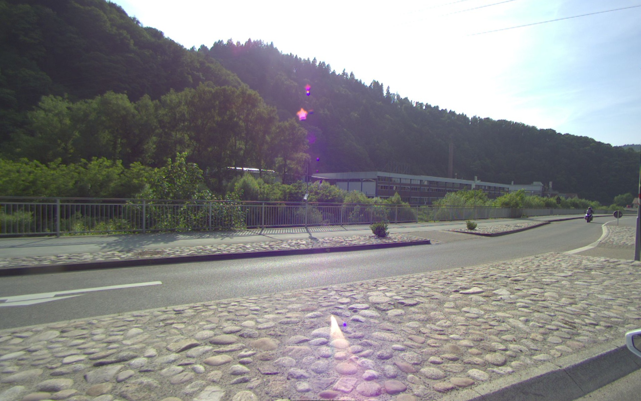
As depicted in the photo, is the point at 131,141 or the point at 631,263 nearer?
the point at 631,263

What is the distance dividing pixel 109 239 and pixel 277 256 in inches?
206

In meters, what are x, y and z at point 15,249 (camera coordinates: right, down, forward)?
(-7.29, 1.07, 7.78)

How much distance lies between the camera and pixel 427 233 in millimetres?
15227

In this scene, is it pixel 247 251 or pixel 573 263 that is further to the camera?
pixel 247 251

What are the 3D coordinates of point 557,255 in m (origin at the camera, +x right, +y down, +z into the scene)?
(5.84, 1.27, 8.19)

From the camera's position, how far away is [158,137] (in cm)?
6926

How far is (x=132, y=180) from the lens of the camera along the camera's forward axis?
39.7 metres

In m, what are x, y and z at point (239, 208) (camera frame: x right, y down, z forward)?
(-3.63, 0.24, 14.25)

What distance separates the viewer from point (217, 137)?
2729 inches

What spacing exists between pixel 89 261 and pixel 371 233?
9.25 m

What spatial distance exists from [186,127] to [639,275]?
76.3m

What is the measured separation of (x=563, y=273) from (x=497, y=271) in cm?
115

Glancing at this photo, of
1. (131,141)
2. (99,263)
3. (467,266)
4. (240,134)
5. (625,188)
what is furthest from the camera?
(240,134)

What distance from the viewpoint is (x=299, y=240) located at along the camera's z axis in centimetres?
1097

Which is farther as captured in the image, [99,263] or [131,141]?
[131,141]

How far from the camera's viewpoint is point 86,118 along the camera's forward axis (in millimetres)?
59880

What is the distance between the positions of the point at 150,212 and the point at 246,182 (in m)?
35.3

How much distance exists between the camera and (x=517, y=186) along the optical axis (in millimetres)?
38462

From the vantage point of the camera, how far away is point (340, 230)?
47.1ft

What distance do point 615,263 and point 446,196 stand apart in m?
71.5

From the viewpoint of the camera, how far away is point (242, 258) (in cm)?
831

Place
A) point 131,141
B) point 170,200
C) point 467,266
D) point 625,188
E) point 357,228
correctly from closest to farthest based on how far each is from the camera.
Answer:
point 467,266
point 625,188
point 170,200
point 357,228
point 131,141
